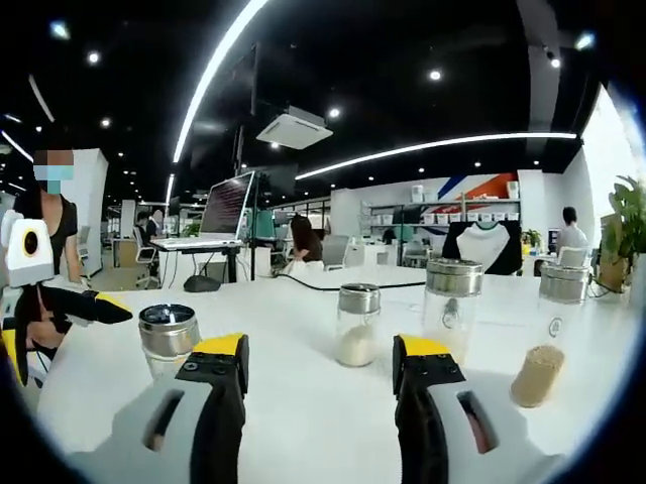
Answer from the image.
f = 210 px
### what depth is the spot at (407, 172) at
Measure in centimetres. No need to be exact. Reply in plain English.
Along the camera's viewing axis, the spot at (407, 172) is 492 centimetres out.

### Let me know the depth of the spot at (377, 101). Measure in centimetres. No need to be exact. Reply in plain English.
The distance between the lens and the spot at (377, 101) is 263 centimetres.

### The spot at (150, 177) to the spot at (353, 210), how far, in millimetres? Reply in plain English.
The actual distance between the spot at (150, 177) and the spot at (353, 210) is close to 5982 millimetres.

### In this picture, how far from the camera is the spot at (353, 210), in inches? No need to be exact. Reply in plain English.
The camera sees the spot at (353, 210) at a depth of 225 inches.

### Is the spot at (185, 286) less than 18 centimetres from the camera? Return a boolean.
False

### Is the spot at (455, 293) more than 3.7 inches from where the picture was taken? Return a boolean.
True

